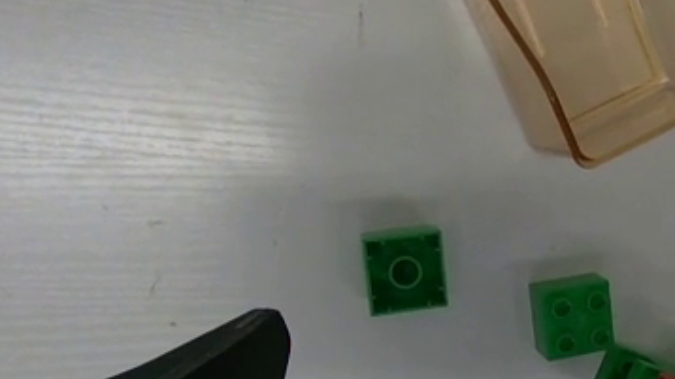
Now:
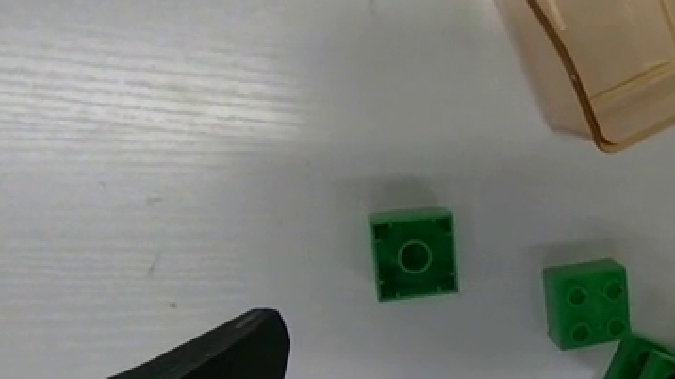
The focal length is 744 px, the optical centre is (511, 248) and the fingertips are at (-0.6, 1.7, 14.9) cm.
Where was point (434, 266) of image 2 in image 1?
[424, 281]
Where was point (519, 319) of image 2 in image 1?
[506, 331]
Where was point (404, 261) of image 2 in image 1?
[395, 276]
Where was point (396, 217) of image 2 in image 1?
[388, 235]
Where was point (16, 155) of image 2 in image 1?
[23, 181]
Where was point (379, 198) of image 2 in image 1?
[371, 218]
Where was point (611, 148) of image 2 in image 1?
[589, 163]
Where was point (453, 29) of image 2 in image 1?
[438, 56]
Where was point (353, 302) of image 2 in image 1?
[347, 317]
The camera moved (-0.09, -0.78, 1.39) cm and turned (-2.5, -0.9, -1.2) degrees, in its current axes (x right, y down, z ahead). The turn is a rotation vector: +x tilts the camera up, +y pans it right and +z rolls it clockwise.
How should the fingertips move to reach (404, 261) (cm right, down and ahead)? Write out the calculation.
Same point in image 1: (395, 276)
Lens distortion: small
Corrected for the turn = (395, 276) rotated by (2.5, 0.9, 1.2) degrees = (407, 241)
Shift in y = 241 - 261 = -20 px
Pixels from centre = 241 - 248 = -7 px
Depth = (focal length * move down - pixels from centre * move ahead) / shift = (744 * (-0.78) - (-7) * 1.39) / (-20) = (-580.32 - (-9.73)) / (-20) = -570.59 / (-20) = 28.5 cm
Right of the camera = (x - centre x) * depth / focal length = (404 - 511) * 28.5 / 744 = -4.1 cm
Down from the camera = (y - centre y) * depth / focal length = (261 - 248) * 28.5 / 744 = 0.5 cm
From the fingertips = (right, down, depth) - fingertips = (-4.1, 0.5, 28.5) - (-0.6, 1.7, 14.9) = (-3.5, -1.2, 13.6) cm
Between the fingers? no
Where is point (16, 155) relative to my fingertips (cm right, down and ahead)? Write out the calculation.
Same point in image 1: (23, 181)
Lens distortion: small
Corrected for the turn = (23, 181) rotated by (2.5, 0.9, 1.2) degrees = (39, 139)
Shift in x = 39 - 16 = 23 px
Pixels from centre = 39 - 511 = -472 px
Depth = (focal length * move right - pixels from centre * move ahead) / shift = (744 * (-0.09) - (-472) * 1.39) / 23 = (-66.96 - (-656.08)) / 23 = 589.12 / 23 = 25.6 cm
Right of the camera ~ -17.3 cm
Down from the camera ~ -3.2 cm
From the fingertips = (right, down, depth) - fingertips = (-17.3, -3.2, 25.6) - (-0.6, 1.7, 14.9) = (-16.7, -4.9, 10.7) cm
Between the fingers? no
